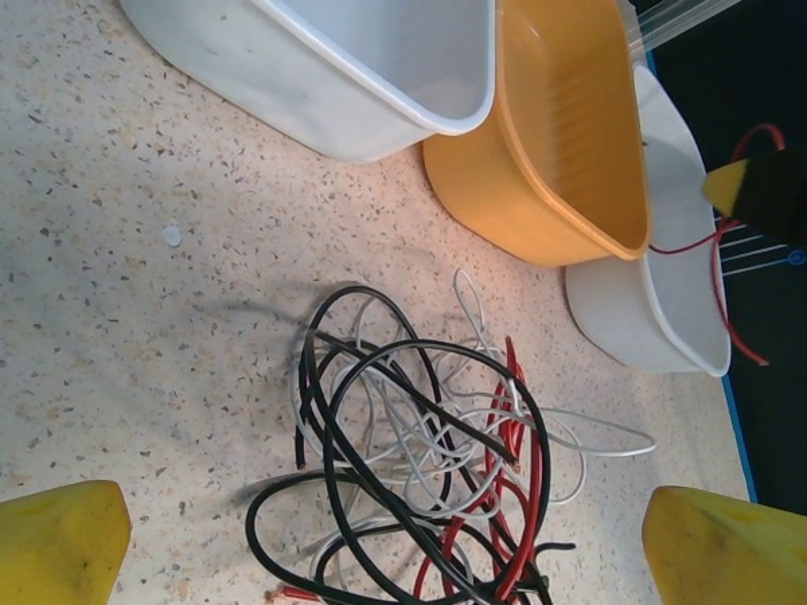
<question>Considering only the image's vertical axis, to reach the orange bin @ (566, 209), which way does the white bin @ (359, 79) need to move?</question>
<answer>down</answer>
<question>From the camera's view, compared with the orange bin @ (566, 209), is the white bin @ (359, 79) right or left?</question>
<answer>left</answer>
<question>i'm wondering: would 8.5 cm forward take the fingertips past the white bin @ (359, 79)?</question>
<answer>no</answer>
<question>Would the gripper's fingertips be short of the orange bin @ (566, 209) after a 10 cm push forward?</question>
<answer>yes</answer>
